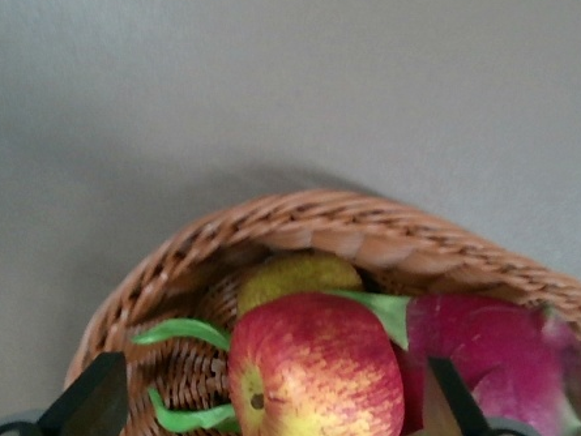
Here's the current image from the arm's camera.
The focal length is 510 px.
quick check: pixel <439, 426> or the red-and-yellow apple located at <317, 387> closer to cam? Pixel <439, 426>
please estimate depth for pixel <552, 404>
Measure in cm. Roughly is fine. 20 cm
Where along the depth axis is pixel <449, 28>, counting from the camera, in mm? 285 mm
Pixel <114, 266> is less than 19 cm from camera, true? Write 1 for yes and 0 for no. 0
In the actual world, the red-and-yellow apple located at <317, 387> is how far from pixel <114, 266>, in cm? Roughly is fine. 17 cm
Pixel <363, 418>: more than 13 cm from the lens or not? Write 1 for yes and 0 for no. 1
